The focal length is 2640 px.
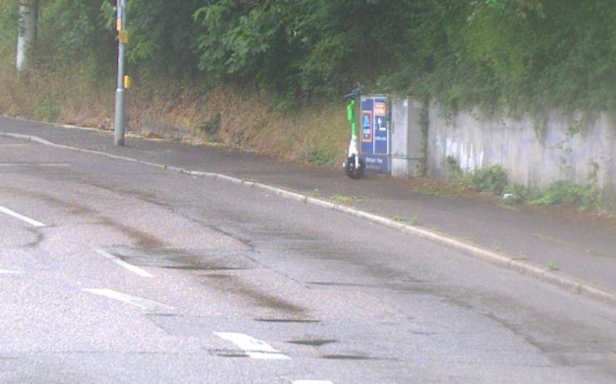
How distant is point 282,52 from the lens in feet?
136

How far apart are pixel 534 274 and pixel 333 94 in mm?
17908

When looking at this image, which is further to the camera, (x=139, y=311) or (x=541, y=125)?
(x=541, y=125)

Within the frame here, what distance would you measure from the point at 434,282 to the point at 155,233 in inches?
199

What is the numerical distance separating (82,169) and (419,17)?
17.1 feet

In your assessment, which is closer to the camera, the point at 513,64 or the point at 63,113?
the point at 513,64

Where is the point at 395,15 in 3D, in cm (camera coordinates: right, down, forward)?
(122, -244, 3668)

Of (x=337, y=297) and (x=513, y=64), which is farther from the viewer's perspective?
(x=513, y=64)

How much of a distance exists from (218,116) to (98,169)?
7.34 m

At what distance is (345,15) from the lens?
3661cm

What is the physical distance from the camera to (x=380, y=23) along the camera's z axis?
122 ft

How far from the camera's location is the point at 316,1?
1550 inches

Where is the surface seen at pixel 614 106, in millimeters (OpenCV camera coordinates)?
(3493, -968, 30151)

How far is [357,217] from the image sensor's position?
29.5 m

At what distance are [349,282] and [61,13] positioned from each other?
98.2 ft

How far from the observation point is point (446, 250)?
2569 cm

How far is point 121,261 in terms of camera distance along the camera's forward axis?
76.7ft

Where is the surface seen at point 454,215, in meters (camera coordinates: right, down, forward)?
(1.60, 0.26, 29.09)

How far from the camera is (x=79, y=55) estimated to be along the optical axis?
5088cm

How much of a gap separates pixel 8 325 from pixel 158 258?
243 inches

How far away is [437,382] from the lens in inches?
604

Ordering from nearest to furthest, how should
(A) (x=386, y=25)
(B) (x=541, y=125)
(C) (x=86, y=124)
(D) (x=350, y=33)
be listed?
(B) (x=541, y=125) < (A) (x=386, y=25) < (D) (x=350, y=33) < (C) (x=86, y=124)

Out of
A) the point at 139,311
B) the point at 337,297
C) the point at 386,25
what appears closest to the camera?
the point at 139,311
